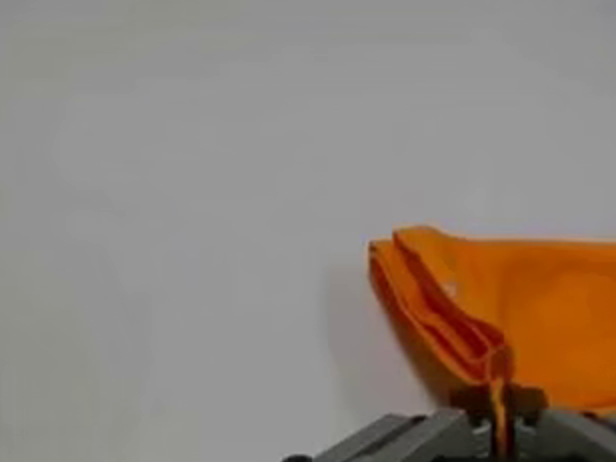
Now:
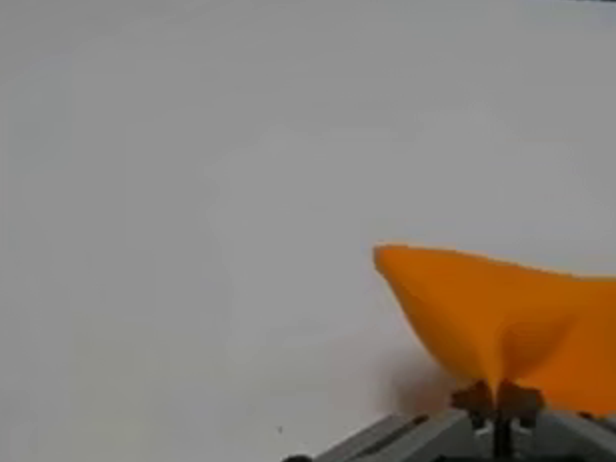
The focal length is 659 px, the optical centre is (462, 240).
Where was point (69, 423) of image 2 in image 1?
out of view
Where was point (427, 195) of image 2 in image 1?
[267, 57]
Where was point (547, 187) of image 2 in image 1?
[412, 72]
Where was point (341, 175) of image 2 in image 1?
[174, 26]
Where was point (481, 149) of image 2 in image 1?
[350, 33]
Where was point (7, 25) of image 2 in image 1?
out of view
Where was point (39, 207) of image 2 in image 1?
out of view
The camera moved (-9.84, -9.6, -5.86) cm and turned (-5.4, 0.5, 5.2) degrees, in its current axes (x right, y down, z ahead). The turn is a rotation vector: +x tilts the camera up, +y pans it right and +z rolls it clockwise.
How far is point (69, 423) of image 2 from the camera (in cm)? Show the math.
Same point in image 1: out of view, so can't triangulate
Estimated depth: about 27.3 cm
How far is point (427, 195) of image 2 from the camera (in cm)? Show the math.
Same point in image 1: (267, 57)
Lens distortion: small
Without the rotation = (267, 57) rotated by (5.4, -0.5, -5.2) degrees = (236, 7)
Parallax in x = 236 - 427 = -191 px
Pixels from centre = 236 - 462 = -226 px
Depth = (focal length * move right - pixels from centre * move ahead) / parallax = (659 * (-9.84) - (-226) * (-5.86)) / (-191) = (-6484.56 - 1324.36) / (-191) = -7808.92 / (-191) = 40.9 cm
